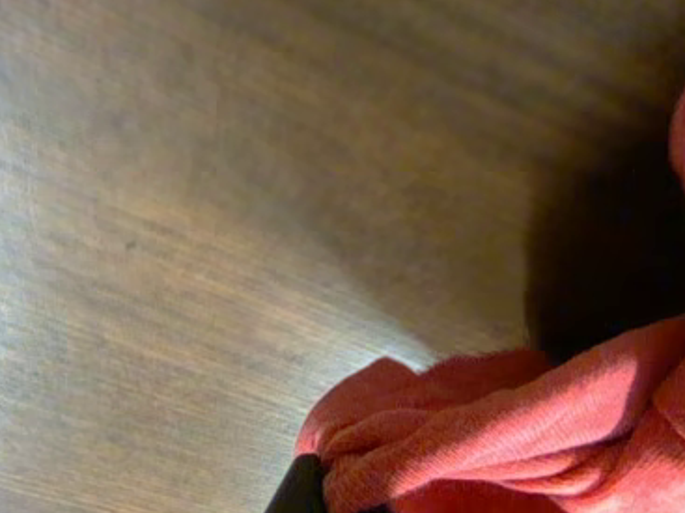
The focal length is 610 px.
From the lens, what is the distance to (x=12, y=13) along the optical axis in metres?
0.136

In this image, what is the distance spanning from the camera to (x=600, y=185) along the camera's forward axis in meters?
0.162

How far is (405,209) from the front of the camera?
162 millimetres

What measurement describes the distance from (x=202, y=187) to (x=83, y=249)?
3.8cm

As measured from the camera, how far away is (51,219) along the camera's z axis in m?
0.158

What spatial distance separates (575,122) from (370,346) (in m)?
0.084

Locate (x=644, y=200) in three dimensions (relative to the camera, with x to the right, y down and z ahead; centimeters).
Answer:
(8.2, -1.5, 16.4)

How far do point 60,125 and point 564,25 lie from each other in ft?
0.403

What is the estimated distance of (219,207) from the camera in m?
0.159

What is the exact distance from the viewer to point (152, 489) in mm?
205

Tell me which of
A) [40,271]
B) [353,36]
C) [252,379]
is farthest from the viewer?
[252,379]

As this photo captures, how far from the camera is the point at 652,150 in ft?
0.518

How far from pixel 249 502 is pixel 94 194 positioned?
0.120m

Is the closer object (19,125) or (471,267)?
(19,125)

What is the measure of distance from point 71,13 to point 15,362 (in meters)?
0.103

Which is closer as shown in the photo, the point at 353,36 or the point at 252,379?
the point at 353,36

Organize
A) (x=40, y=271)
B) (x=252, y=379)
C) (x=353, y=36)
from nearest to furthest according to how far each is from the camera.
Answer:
(x=353, y=36), (x=40, y=271), (x=252, y=379)

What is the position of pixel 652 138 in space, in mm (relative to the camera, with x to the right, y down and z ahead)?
(80, -30, 156)

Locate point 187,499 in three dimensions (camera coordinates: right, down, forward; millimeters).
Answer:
(-54, 84, 208)

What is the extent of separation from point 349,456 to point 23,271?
0.119 m

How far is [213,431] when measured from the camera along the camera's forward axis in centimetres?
19.5

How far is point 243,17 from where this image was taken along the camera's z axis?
0.454 feet
